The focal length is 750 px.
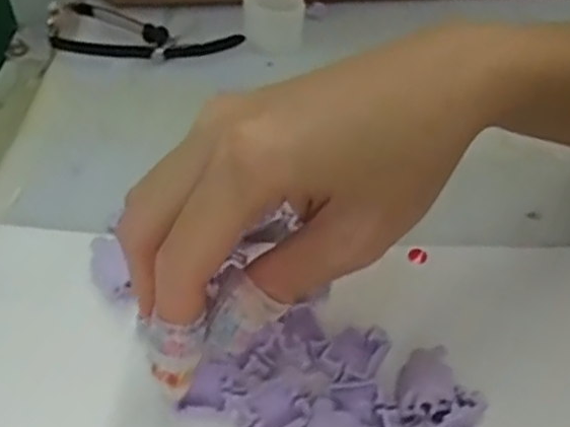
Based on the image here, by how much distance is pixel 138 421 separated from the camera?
0.845 ft

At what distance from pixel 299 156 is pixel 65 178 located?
183mm

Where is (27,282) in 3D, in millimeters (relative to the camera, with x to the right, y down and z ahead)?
(-104, 28, 299)

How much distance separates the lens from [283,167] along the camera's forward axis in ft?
0.65

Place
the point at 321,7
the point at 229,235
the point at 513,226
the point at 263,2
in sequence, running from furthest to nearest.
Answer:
the point at 321,7
the point at 263,2
the point at 513,226
the point at 229,235

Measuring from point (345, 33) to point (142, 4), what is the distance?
12.0 cm

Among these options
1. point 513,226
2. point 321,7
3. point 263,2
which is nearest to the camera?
point 513,226

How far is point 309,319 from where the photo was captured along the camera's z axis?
0.28 meters

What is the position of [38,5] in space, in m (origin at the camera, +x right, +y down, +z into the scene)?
(-0.142, -0.119, 0.429)

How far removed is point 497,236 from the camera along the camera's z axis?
1.089ft

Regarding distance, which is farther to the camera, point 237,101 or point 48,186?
point 48,186

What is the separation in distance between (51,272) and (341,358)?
12.3 cm

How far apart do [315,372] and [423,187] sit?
3.73 inches

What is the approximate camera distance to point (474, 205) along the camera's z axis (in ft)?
1.10

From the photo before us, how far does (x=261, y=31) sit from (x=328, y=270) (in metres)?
0.23

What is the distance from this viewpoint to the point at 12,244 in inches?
12.22

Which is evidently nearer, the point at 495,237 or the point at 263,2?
the point at 495,237

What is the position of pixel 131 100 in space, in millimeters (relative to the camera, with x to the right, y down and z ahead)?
(-79, -58, 384)

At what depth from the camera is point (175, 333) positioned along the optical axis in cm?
21.3

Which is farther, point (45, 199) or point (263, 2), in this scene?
point (263, 2)

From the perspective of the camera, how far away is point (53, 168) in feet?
1.15

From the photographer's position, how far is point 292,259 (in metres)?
0.22

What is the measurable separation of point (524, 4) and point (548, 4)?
0.047ft
